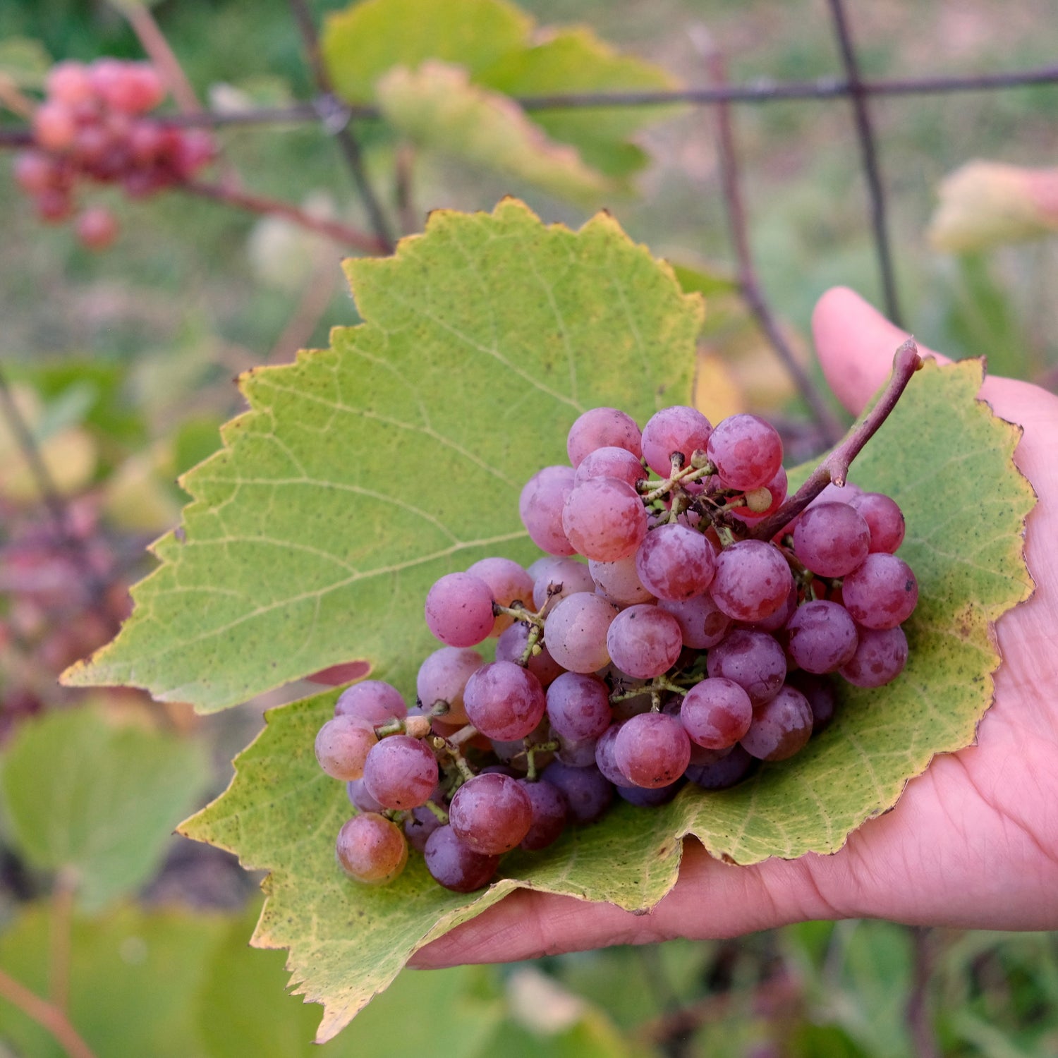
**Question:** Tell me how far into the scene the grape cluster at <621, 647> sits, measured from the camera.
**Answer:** 0.251 metres.

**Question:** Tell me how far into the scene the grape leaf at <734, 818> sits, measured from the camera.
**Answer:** 0.254 metres.

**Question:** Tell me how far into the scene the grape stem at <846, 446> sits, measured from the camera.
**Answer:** 0.255 metres.

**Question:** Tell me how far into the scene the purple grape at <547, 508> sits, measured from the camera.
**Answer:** 0.268 metres.

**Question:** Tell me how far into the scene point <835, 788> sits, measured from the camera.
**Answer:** 0.255 metres.

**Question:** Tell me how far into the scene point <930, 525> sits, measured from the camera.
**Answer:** 0.275 metres.

